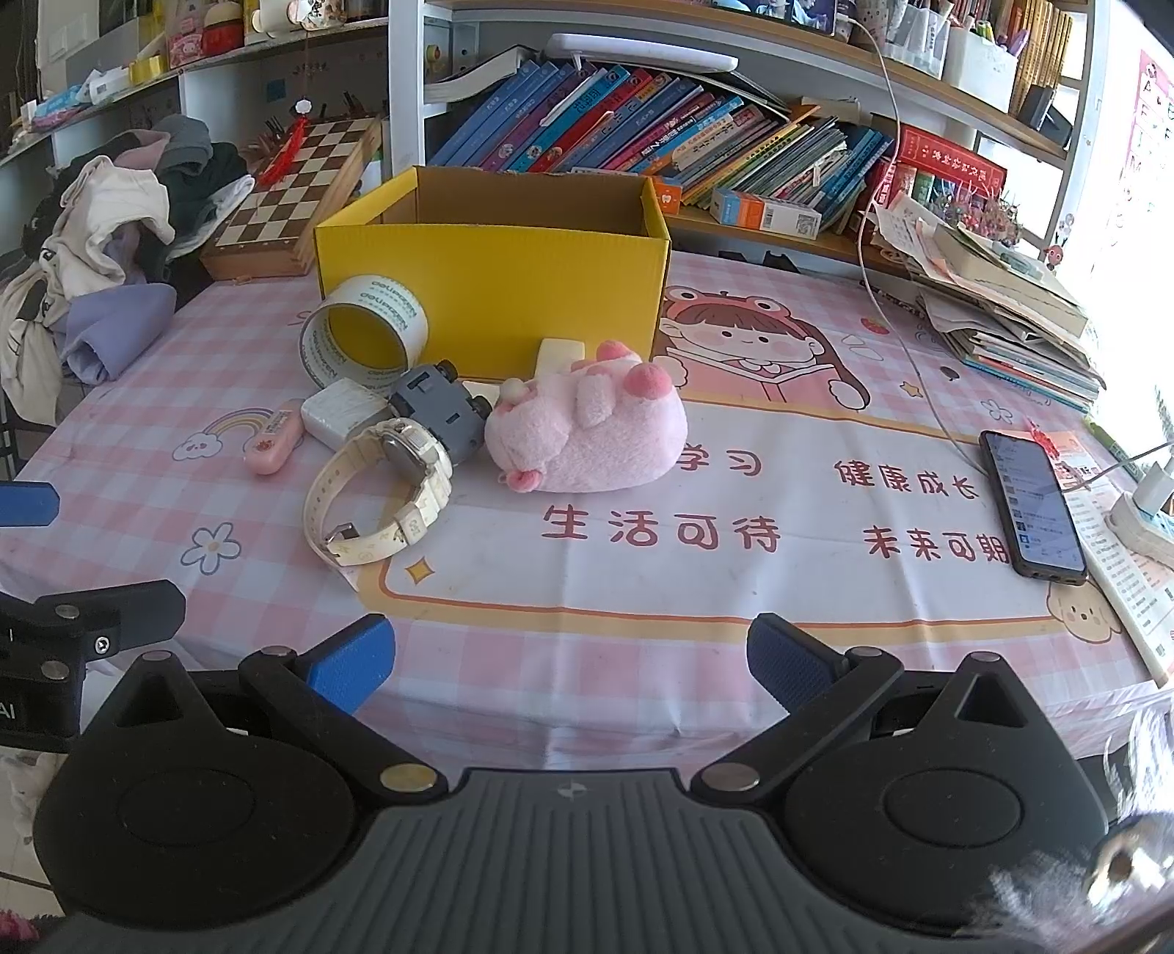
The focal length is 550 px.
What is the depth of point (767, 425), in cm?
37.6
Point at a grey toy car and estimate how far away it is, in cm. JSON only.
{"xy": [441, 419], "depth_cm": 29.7}
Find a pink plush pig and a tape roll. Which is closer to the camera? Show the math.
Pink plush pig: at (588, 434), depth ≈ 27.4 cm
Tape roll: at (362, 337), depth ≈ 37.4 cm
Depths: 27.4 < 37.4
Closer: pink plush pig
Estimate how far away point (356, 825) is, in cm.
4.5
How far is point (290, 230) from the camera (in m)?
0.50
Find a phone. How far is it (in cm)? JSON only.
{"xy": [1031, 507], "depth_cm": 31.5}
